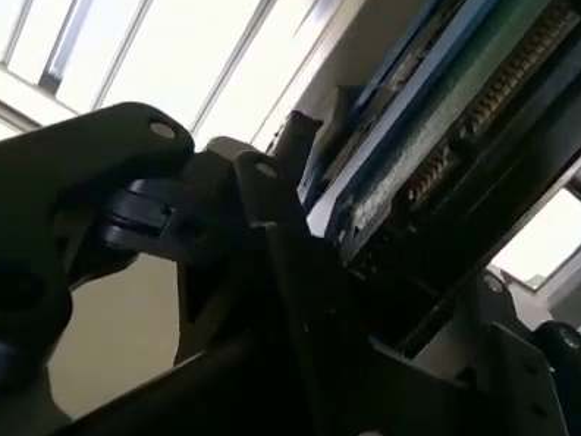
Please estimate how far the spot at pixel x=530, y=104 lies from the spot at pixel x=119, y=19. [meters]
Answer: Approximately 0.183 meters.
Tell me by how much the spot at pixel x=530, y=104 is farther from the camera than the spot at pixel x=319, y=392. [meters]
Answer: Roughly 0.024 meters farther from the camera.
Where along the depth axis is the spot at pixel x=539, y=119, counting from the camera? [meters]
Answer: Maybe 0.095 meters.
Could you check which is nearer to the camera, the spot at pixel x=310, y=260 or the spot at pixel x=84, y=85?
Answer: the spot at pixel x=310, y=260
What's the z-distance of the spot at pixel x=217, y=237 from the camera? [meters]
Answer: About 0.111 meters from the camera.
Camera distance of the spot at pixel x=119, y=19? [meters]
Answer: I'd say 0.230 meters.
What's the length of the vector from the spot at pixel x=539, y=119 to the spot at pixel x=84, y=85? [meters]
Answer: About 0.202 meters apart.
